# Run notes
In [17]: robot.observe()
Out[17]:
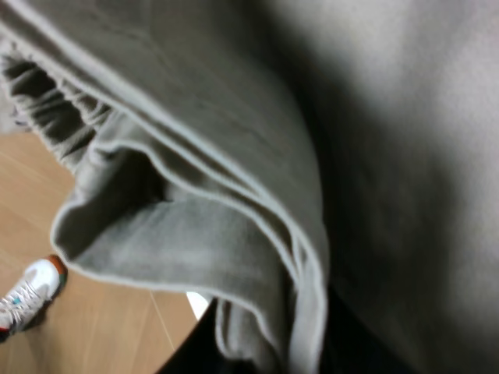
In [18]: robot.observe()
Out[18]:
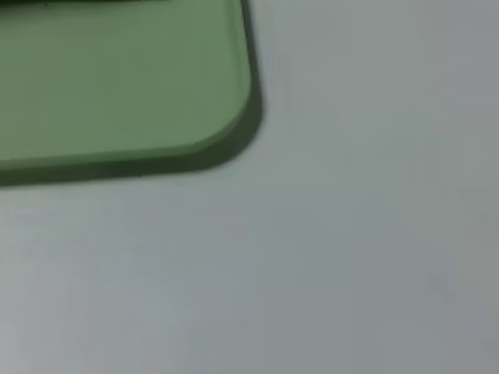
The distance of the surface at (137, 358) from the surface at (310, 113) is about 12.3 cm.
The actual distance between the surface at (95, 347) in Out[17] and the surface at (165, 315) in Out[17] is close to 24.4 cm.
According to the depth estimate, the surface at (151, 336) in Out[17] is 104.4 cm from the camera.
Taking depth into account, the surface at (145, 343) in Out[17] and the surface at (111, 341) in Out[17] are 10.2 cm apart.
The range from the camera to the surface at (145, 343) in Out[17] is 105.4 cm.
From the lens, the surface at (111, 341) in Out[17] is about 110.5 cm away.
